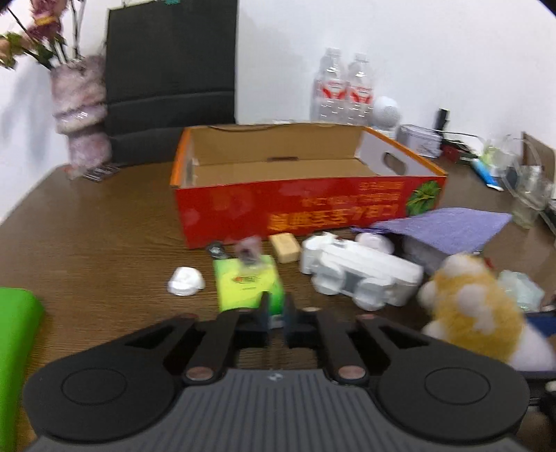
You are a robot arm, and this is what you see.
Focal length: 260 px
* **camera depth of pixel column 256, row 225:** 9.8 inches.
* **3D distance between pixel column 413, row 277 and pixel column 164, row 109:** 17.7 inches.
* **pixel column 413, row 277 compared to pixel column 81, row 146, nearer:** Pixel column 413, row 277.
* **pixel column 96, row 264 distance from lens:** 8.9 inches.
* **depth reading for pixel column 164, row 109:** 15.3 inches.
* **pixel column 409, row 280 depth from viewpoint:** 7.6 inches.
* **lens-to-pixel column 217, row 63 distance:** 14.1 inches.
